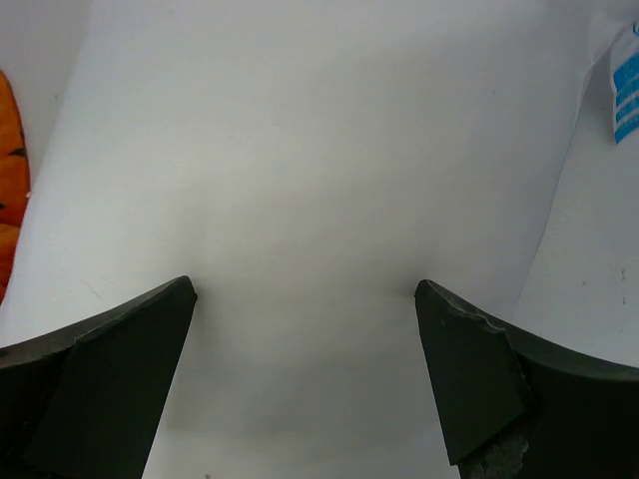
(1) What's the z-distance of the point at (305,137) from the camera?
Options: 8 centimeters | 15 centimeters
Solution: 15 centimeters
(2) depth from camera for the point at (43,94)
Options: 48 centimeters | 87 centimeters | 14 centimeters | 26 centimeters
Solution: 48 centimeters
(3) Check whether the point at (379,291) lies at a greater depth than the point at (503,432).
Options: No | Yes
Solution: Yes
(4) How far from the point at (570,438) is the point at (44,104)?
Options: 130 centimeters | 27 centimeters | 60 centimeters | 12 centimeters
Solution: 60 centimeters
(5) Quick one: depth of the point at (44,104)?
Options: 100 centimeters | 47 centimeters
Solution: 47 centimeters
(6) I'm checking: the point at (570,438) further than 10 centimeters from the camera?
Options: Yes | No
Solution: No
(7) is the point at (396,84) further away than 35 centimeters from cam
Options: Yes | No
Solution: No
